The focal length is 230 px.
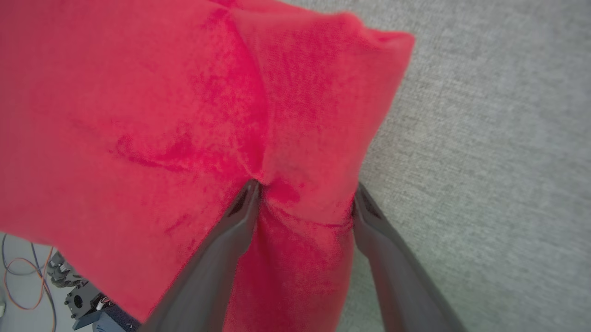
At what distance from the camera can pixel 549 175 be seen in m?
0.076

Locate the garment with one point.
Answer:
(138, 115)
